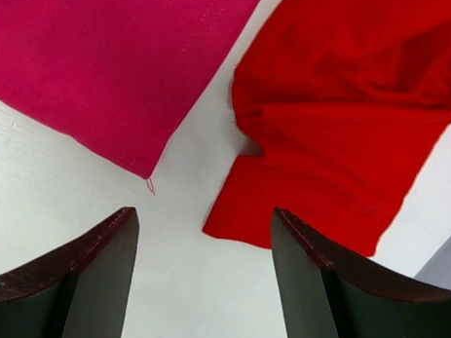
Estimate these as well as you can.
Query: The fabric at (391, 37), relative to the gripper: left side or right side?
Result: right
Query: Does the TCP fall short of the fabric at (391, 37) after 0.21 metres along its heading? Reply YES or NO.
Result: NO
